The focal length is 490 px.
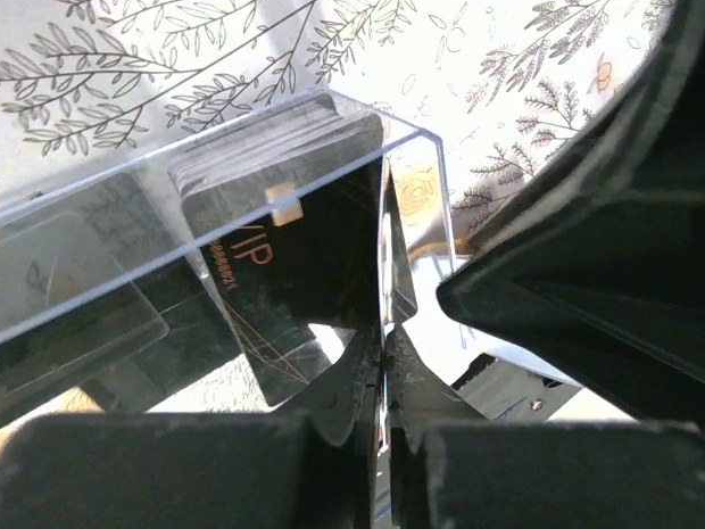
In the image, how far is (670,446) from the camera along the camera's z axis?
3.1 centimetres

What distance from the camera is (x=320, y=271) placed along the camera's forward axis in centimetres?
14.4

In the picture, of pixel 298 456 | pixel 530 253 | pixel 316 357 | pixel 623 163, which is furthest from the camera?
pixel 316 357

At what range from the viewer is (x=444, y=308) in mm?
141

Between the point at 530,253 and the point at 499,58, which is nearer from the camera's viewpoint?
the point at 530,253

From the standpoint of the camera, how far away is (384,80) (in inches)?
7.14

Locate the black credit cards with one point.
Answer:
(280, 140)

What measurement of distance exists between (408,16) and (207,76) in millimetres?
74

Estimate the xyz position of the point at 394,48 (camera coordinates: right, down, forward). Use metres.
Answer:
(0.015, -0.078, 0.177)

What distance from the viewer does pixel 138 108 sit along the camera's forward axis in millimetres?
148

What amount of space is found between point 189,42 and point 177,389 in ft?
0.430

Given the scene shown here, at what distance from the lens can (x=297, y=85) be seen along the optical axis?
0.549 ft

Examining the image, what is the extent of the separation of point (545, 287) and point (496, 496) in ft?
0.300

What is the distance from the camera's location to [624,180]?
8.0 centimetres

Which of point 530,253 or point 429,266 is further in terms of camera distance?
point 429,266

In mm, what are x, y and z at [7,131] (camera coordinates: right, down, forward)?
(-91, -35, 136)

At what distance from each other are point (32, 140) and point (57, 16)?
0.033 meters

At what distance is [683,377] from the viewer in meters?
0.103
